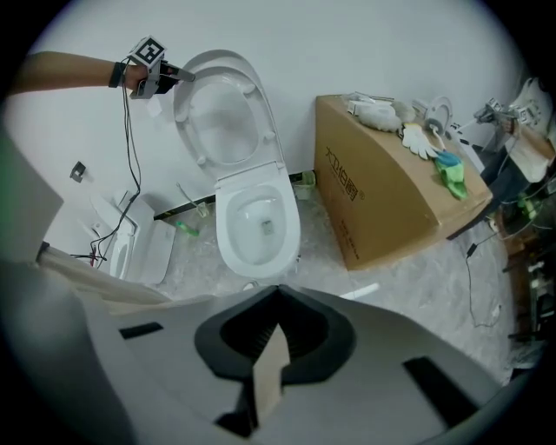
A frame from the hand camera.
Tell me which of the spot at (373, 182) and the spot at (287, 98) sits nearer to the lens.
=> spot at (373, 182)
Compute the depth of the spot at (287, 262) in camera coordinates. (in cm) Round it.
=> 41
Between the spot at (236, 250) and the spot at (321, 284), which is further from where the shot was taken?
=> spot at (321, 284)
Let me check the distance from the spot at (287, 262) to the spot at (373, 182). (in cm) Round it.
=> 38
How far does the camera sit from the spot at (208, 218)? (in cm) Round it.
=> 109
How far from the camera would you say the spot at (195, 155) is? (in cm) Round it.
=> 47
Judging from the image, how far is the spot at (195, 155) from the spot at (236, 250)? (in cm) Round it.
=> 45
